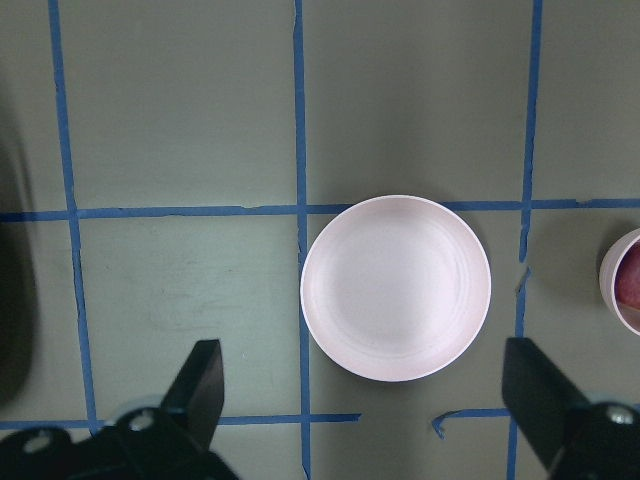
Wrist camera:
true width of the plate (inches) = 7.8
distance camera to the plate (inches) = 20.0
